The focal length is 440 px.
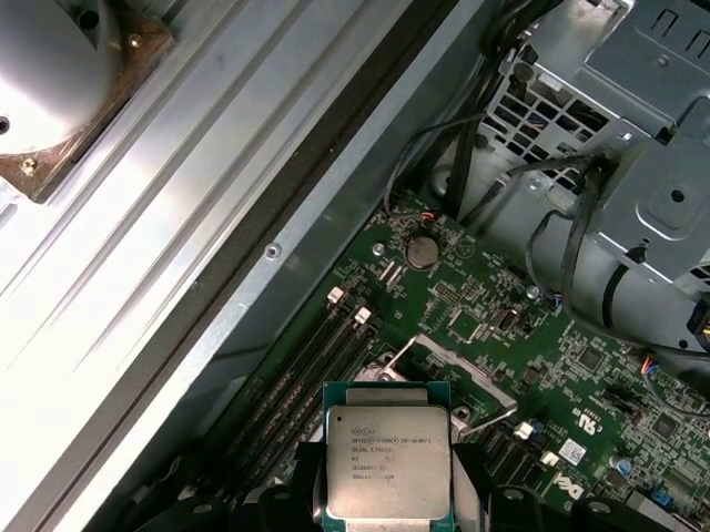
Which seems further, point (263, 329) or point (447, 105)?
point (447, 105)

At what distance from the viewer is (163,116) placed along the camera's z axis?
31.4 cm

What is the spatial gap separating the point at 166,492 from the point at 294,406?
0.09m

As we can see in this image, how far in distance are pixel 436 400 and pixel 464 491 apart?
34 mm

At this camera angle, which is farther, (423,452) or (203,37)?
(203,37)

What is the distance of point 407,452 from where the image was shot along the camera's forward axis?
141mm

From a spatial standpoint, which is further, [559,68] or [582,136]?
[582,136]

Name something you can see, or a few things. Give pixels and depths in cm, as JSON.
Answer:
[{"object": "chip", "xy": [388, 459], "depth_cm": 14.1}]

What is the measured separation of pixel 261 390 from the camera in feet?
0.91

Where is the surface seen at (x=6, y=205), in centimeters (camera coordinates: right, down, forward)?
(-24.8, -4.7, 30.8)

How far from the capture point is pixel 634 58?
8.02 inches

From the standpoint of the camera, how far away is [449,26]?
5.55 inches

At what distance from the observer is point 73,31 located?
281 millimetres

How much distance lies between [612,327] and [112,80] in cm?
37.7

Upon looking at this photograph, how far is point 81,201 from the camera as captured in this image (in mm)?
309

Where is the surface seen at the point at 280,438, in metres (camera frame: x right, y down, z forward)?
(-0.047, 0.103, 0.272)

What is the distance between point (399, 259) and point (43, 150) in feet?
0.85

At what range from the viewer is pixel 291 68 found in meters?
0.31
